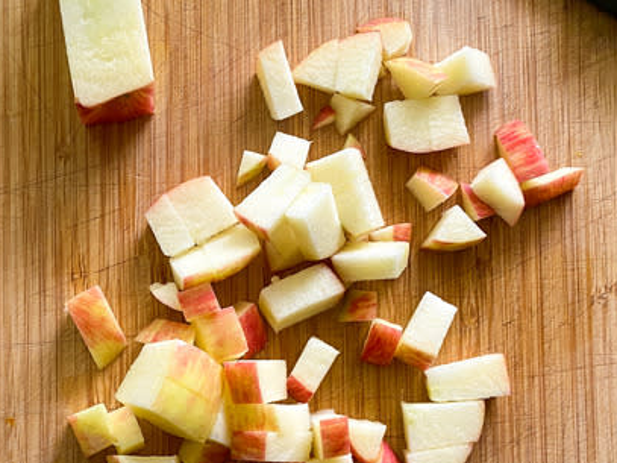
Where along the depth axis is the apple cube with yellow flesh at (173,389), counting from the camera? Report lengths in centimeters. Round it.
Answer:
That's 35 cm.
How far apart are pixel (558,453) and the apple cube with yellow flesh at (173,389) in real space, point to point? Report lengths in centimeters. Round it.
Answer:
My estimate is 11 cm.
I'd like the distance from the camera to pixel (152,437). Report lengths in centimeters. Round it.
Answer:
Roughly 36 cm from the viewpoint.
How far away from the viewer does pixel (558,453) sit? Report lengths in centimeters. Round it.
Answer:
Roughly 36 cm from the viewpoint.
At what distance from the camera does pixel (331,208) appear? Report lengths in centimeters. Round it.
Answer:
About 35 cm.
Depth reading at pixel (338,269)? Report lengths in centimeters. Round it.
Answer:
I'd say 36 cm.
